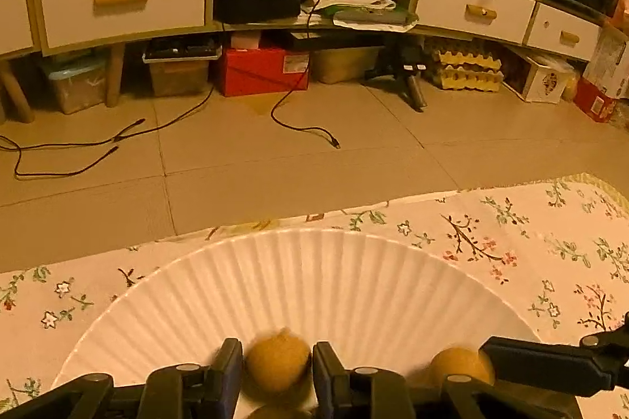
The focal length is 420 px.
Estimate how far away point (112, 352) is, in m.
0.13
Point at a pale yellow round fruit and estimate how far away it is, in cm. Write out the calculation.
Location: (275, 360)
Edges: (254, 381), (301, 339)
Size in the image = sqrt((301 - 254)^2 + (381 - 339)^2) = 63 px
Physical size ≈ 2.0 cm
Depth = focal length * physical size / size in the image = 420 * 2.0 / 63 = 13.3 cm
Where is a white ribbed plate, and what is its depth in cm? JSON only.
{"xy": [388, 304], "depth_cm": 15.6}
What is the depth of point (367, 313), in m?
0.16
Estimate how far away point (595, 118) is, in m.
1.10
